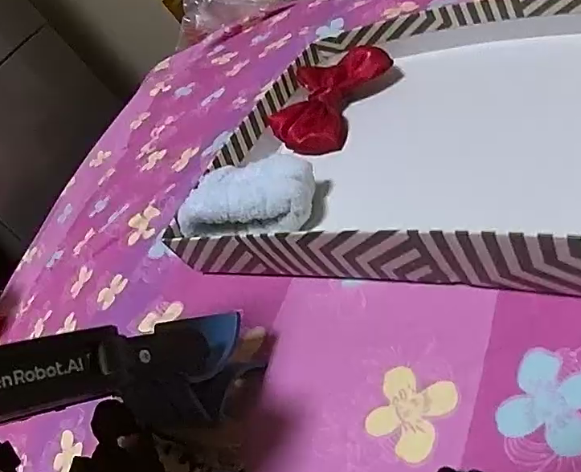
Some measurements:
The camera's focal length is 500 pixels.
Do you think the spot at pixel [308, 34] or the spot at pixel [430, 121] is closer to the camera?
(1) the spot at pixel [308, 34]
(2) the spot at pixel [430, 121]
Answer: (2) the spot at pixel [430, 121]
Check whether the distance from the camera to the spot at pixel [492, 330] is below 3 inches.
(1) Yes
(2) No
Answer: (2) No
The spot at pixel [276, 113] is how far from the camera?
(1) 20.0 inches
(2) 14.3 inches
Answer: (2) 14.3 inches
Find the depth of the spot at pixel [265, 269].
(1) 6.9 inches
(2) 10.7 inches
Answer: (2) 10.7 inches
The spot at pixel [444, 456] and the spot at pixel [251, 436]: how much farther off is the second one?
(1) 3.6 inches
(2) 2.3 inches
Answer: (2) 2.3 inches
